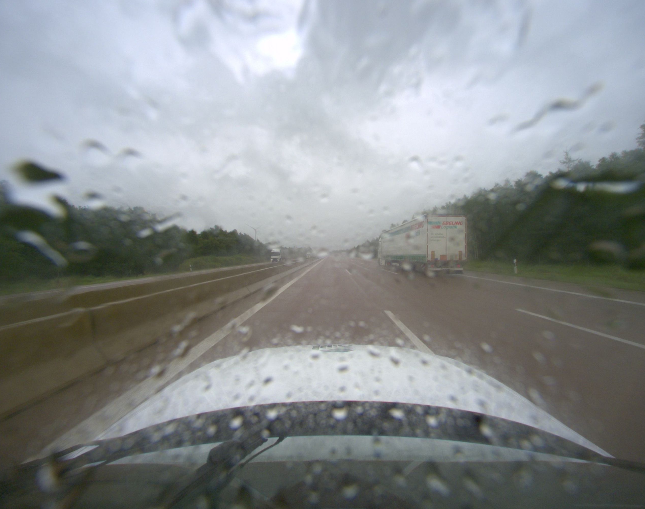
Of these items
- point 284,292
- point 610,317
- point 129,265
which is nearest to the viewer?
point 610,317

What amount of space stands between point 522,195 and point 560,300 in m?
41.2

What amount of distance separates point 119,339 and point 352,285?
941cm

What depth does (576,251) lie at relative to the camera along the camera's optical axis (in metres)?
26.3

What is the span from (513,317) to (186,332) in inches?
282

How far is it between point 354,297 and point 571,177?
33.4 m

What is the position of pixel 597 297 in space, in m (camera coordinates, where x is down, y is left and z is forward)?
(1.40, -9.10, 7.88)

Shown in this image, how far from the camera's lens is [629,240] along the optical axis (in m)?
22.3

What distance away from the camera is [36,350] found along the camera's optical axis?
2.79m

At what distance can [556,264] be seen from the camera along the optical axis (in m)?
26.0

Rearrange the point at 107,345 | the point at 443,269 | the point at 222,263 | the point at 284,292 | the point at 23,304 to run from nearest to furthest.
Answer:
the point at 107,345, the point at 23,304, the point at 284,292, the point at 443,269, the point at 222,263

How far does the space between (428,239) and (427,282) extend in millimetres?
2773

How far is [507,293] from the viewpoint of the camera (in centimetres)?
872

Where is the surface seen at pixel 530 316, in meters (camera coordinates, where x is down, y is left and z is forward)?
(1.44, -4.88, 5.63)

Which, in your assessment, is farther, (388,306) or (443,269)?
(443,269)

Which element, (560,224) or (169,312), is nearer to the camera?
(169,312)

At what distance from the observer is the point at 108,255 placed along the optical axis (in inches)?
1979

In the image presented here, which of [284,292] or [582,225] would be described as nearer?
[284,292]

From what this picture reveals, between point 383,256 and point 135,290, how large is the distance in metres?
24.5

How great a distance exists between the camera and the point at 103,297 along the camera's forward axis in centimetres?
614

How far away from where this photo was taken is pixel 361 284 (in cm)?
1225

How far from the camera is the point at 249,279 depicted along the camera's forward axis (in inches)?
388

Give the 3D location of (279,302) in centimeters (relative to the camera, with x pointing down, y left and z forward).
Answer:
(152, 138, 799)
